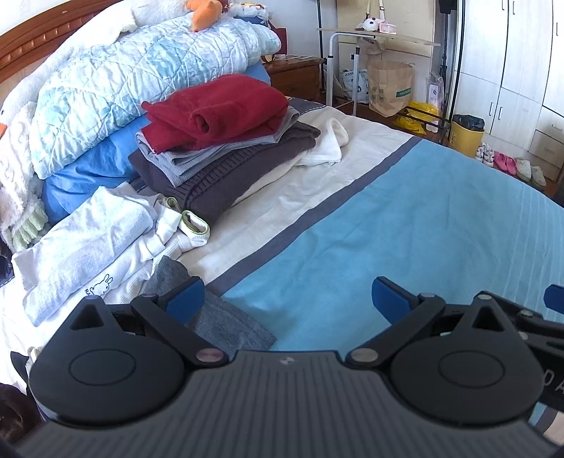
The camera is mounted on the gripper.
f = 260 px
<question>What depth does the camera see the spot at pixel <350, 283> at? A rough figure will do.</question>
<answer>Approx. 34 cm</answer>
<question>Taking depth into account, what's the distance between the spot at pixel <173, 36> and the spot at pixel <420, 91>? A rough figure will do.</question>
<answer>Approx. 181 cm</answer>
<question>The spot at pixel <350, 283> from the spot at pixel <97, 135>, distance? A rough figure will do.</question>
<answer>Approx. 56 cm</answer>
